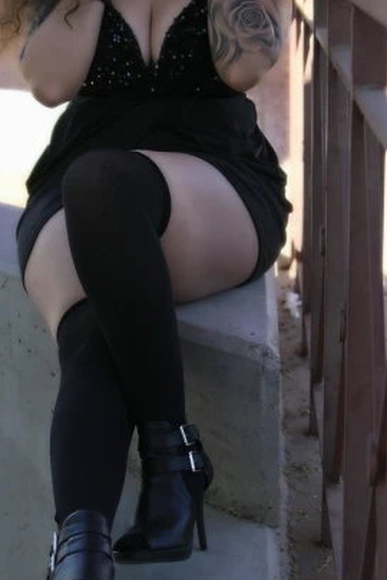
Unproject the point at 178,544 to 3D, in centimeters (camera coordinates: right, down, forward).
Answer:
(-2, 36, 177)

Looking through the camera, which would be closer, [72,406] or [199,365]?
[72,406]

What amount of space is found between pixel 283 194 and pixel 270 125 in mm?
2963

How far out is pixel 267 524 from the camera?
2.10 m

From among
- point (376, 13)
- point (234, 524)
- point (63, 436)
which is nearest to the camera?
point (376, 13)

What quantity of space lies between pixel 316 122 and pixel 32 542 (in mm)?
1192

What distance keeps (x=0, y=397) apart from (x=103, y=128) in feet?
2.36

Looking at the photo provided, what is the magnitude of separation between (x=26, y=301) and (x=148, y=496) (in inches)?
32.0

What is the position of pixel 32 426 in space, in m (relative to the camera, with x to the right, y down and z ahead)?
(-0.34, 0.29, 2.60)

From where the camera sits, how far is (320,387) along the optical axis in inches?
112

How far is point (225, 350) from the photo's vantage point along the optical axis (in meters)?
2.07

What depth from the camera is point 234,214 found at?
2124 millimetres

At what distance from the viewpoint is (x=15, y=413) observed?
8.67ft

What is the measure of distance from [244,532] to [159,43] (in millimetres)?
880

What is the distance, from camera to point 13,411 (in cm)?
265

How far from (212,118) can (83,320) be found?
56 centimetres

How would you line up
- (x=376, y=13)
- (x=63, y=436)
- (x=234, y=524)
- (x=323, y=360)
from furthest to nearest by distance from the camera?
(x=323, y=360) → (x=234, y=524) → (x=63, y=436) → (x=376, y=13)

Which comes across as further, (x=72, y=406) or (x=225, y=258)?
(x=225, y=258)

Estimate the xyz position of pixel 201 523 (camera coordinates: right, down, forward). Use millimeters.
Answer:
(12, 363, 1929)

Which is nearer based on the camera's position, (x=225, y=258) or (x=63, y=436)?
(x=63, y=436)

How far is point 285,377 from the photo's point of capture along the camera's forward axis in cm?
344

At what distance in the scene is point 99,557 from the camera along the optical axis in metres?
1.60

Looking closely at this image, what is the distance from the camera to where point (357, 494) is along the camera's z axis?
1829 mm
